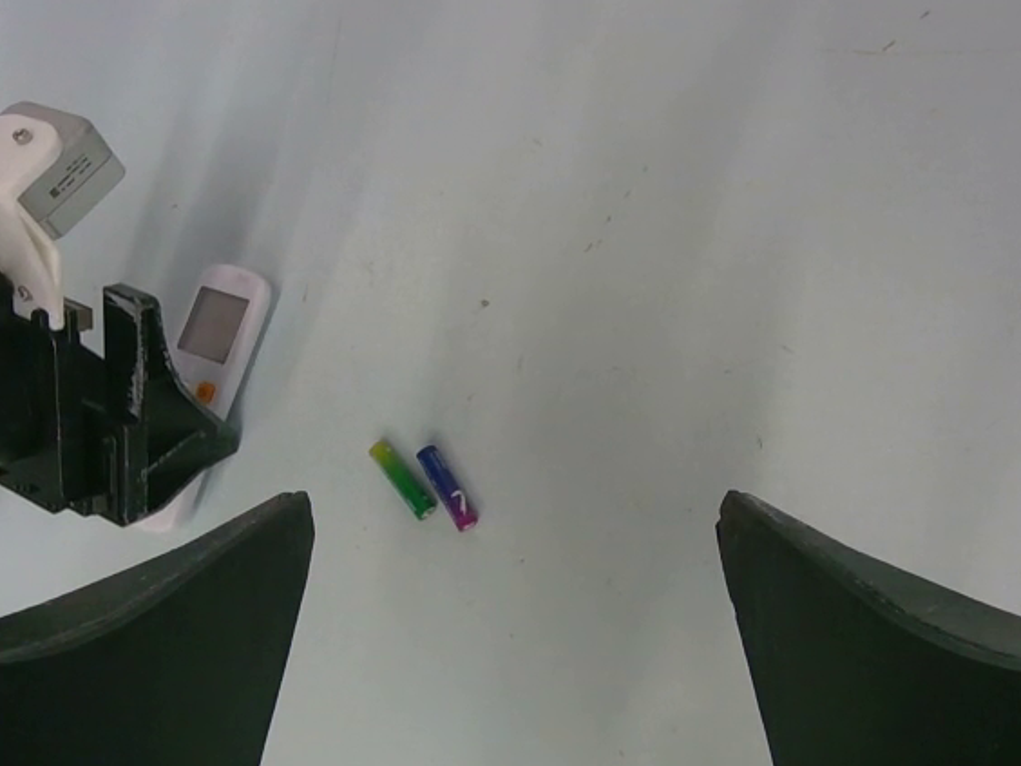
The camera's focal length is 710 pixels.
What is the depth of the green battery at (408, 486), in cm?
35.9
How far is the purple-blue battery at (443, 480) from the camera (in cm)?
34.0
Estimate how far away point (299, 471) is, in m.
0.362
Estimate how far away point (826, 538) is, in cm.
11.3
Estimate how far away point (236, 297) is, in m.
0.370
